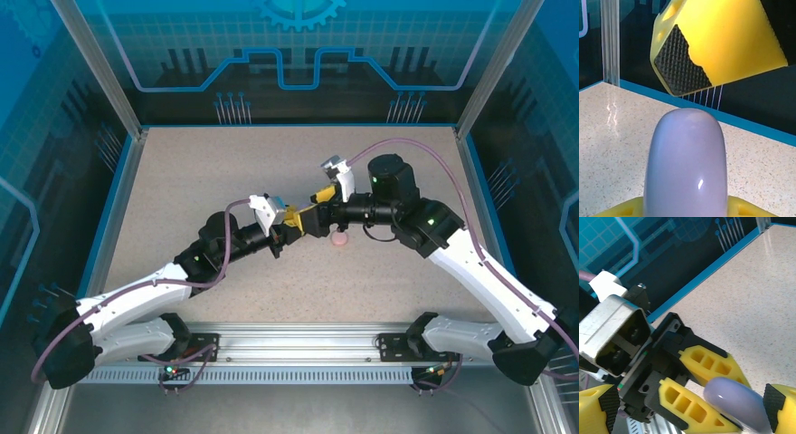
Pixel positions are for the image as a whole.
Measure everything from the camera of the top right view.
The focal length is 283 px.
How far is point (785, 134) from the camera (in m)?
0.70
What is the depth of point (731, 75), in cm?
10.2
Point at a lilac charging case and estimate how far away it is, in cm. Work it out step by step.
Pixel: (685, 191)
Endpoints: (643, 195), (727, 198)
Apparent size = sqrt((727 - 643)**2 + (198 - 195)**2) = 84 px
Real size ~ 1.9 cm
Distance = focal length * real size / apparent size = 283 * 1.9 / 84 = 6.4 cm
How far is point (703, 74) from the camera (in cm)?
9.5
